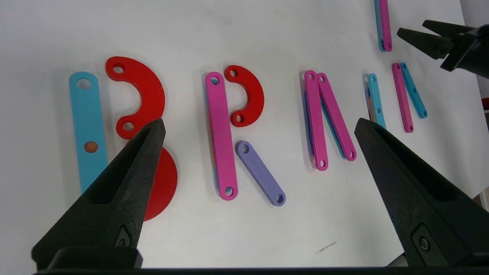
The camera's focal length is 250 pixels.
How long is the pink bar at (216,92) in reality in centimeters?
13.1
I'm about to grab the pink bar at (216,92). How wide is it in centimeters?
2.1
